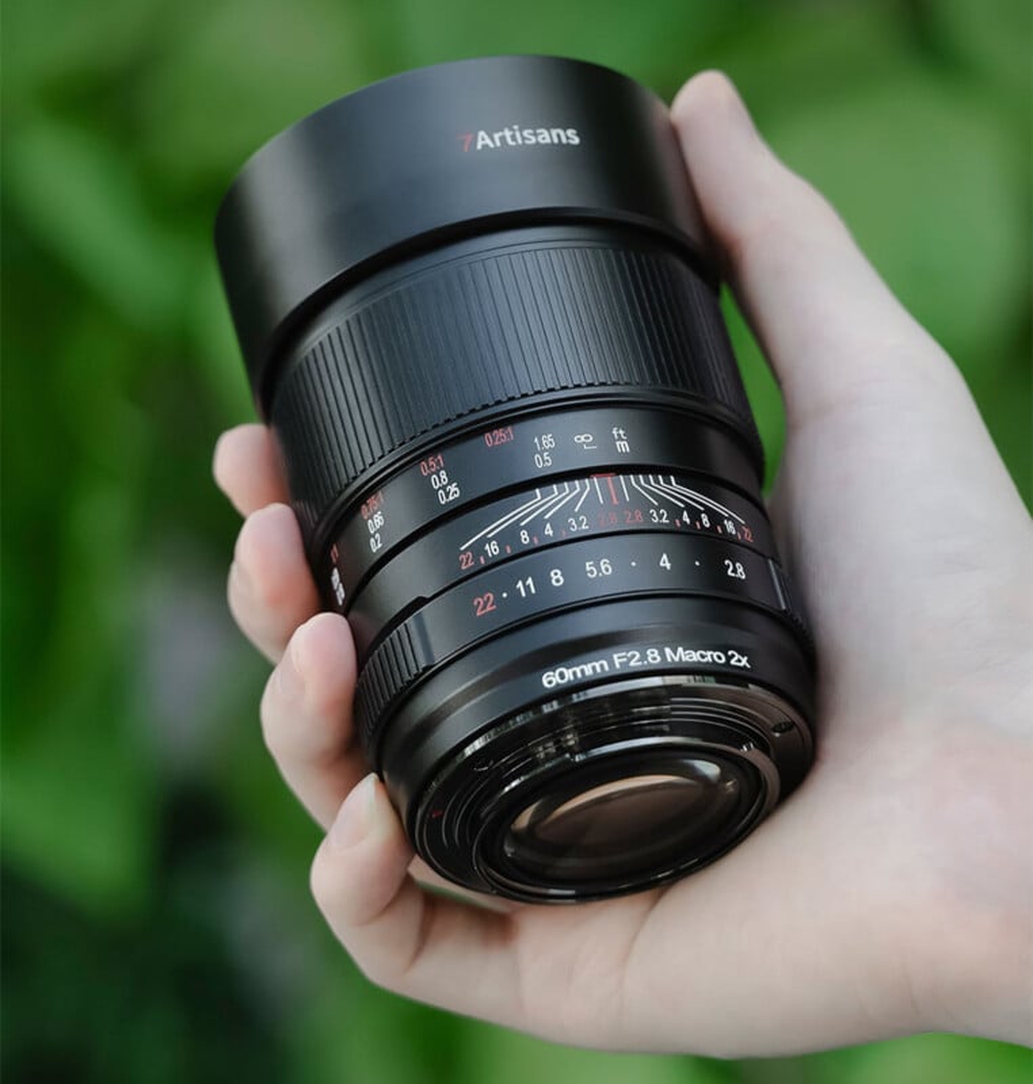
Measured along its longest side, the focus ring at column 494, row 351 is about 6.2 centimetres.
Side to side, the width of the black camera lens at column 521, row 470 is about 6.1 centimetres.
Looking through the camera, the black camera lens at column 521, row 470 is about 27.8 centimetres away.
